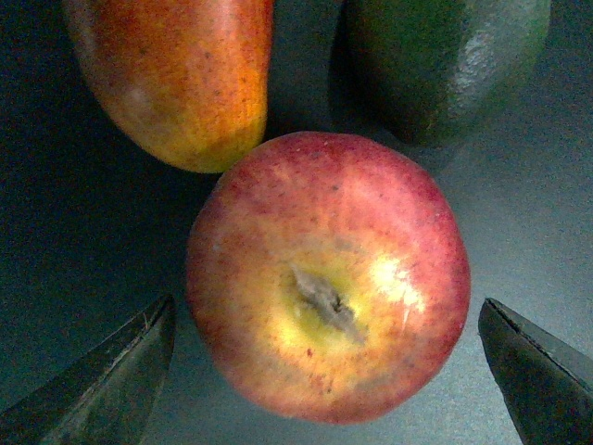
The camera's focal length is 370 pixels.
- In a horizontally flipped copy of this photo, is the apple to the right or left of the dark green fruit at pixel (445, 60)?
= right
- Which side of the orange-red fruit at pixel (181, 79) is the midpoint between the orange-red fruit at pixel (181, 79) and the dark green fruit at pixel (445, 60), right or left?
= right
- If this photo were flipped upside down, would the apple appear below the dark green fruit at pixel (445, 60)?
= no
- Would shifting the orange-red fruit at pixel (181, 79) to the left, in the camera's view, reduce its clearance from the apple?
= no
